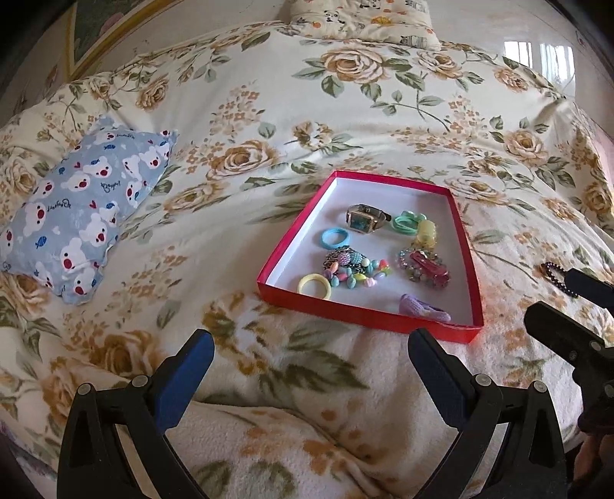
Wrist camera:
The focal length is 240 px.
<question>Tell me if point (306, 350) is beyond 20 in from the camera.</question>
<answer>no</answer>
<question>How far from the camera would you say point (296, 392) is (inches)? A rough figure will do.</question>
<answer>7 in</answer>
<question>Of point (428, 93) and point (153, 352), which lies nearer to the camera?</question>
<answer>point (153, 352)</answer>
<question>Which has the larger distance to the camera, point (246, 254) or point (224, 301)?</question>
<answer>point (246, 254)</answer>
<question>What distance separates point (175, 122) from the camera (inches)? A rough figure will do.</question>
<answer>21 in</answer>
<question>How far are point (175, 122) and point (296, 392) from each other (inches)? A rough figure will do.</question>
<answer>30 in</answer>
